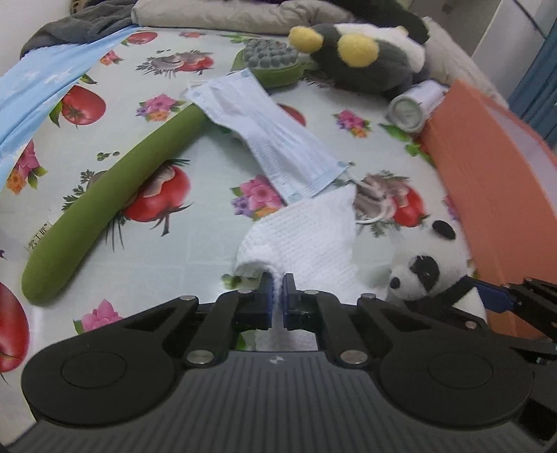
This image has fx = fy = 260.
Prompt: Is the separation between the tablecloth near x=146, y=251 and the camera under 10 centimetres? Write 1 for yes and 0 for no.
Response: 0

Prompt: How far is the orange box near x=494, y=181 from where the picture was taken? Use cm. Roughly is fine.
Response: 21 centimetres.

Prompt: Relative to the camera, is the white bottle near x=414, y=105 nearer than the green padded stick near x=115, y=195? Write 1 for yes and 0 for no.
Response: 0

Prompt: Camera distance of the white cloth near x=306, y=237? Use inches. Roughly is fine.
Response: 8 inches.

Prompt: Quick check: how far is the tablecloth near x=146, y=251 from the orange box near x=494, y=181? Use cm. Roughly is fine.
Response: 35 centimetres.

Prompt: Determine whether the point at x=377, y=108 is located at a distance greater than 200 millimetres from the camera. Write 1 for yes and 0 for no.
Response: 1

